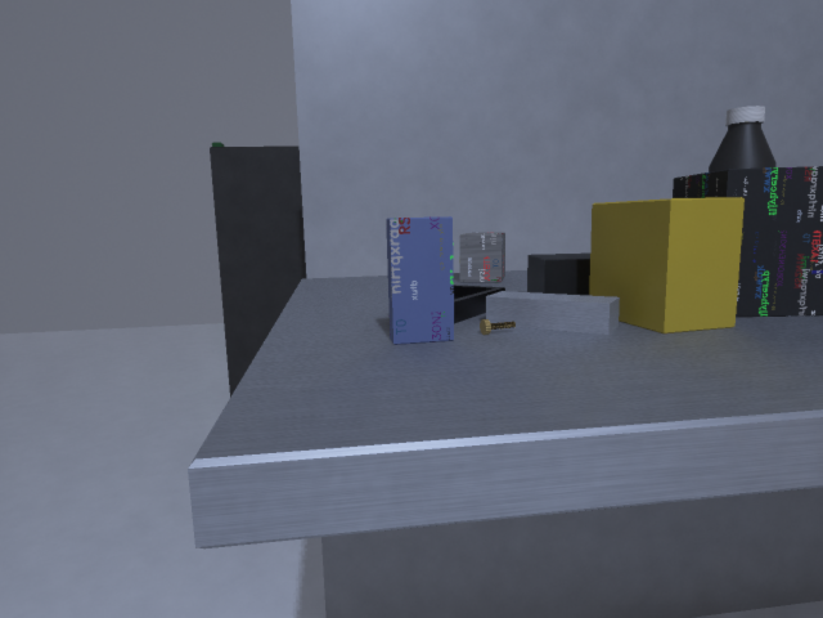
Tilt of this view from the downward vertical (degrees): 81
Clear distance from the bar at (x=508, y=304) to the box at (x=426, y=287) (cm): 4.4
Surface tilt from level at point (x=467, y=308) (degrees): 90
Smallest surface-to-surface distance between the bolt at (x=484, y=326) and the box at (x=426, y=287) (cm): 2.1
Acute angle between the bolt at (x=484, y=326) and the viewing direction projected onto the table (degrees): 73
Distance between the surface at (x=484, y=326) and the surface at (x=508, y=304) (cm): 3.4
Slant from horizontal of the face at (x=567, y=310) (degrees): 90
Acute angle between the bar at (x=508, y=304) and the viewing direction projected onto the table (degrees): 58
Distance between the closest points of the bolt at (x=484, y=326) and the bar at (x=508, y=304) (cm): 1.5
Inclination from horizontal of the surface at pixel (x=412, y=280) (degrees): 90
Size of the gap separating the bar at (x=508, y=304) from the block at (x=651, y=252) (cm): 0.9
